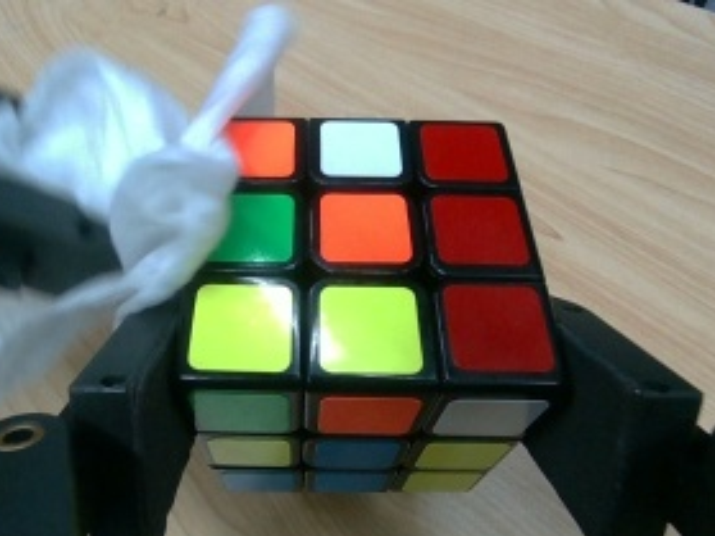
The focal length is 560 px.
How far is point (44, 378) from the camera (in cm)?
18.9
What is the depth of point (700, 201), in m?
0.214
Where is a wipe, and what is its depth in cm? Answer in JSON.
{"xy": [98, 139], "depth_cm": 9.1}
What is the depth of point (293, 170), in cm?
8.7
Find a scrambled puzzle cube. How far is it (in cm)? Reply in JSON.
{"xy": [370, 352], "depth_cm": 7.0}
